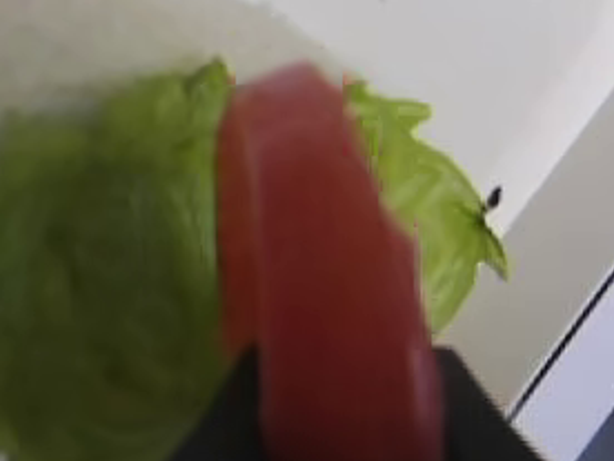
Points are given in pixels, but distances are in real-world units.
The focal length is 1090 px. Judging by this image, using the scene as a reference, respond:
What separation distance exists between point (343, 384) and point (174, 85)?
8.3 centimetres

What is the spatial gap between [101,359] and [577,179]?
4.79 inches

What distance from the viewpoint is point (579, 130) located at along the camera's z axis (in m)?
0.243

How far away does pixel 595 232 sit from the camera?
0.232m

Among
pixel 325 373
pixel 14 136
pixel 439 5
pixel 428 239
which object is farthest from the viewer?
pixel 439 5

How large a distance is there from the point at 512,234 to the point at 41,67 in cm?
11.8

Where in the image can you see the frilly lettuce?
(56, 297)

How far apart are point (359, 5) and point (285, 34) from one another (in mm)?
17

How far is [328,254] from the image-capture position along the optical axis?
99 mm

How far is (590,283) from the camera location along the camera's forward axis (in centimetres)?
22.7

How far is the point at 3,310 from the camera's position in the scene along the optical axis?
0.151 m

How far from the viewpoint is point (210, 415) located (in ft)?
0.330

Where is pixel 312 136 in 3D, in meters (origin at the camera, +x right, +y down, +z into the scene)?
(0.001, -0.009, 0.107)

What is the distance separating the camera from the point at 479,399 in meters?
0.103

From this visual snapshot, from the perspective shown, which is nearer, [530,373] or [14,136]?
[14,136]

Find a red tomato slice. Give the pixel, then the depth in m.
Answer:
(323, 297), 0.098 m

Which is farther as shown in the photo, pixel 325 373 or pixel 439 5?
pixel 439 5

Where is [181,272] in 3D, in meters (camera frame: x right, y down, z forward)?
(-0.020, 0.007, 0.174)

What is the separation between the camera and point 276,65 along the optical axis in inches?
7.50
